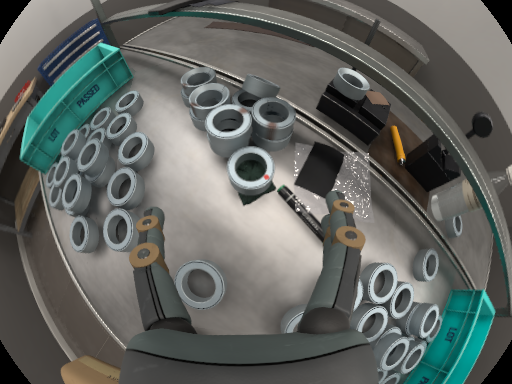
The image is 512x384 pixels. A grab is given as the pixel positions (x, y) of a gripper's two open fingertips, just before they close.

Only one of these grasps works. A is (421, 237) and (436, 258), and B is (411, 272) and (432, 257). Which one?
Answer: B

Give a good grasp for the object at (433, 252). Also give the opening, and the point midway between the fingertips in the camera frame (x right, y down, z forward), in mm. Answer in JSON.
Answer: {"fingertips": [[420, 286], [424, 244]], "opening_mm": 88, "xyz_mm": [343, 150, 228]}

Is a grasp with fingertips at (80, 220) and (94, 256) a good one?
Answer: No

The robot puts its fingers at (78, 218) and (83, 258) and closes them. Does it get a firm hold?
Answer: No

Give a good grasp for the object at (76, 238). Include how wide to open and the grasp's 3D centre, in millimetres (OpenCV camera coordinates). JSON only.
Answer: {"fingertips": [[80, 255], [101, 229]], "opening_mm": 85, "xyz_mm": [-306, 94, 217]}

